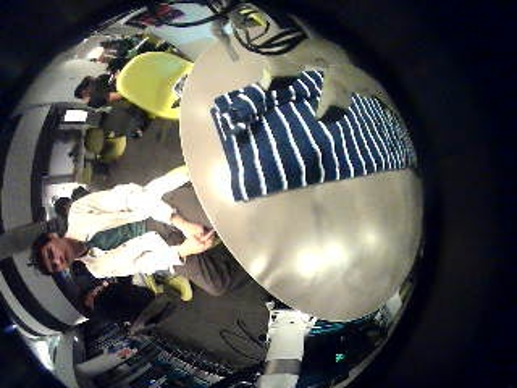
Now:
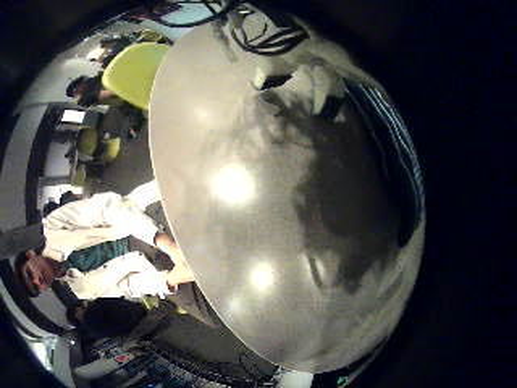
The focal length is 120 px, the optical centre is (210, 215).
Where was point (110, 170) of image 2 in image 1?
[117, 167]
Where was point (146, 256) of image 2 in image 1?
[160, 235]
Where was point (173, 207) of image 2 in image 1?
[197, 182]
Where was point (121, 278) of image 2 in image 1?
[138, 256]
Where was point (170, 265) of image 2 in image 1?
[180, 241]
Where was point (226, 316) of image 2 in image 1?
[222, 233]
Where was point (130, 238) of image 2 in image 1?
[148, 220]
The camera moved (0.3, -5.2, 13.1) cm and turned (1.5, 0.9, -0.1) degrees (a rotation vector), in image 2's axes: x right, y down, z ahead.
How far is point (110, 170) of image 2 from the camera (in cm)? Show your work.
Match in image 1: (117, 167)
Lens distortion: too large to triangulate
Depth ~ 186.4 cm
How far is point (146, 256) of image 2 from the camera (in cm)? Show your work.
Match in image 1: (160, 235)
Lens distortion: too large to triangulate
Depth ~ 46.6 cm
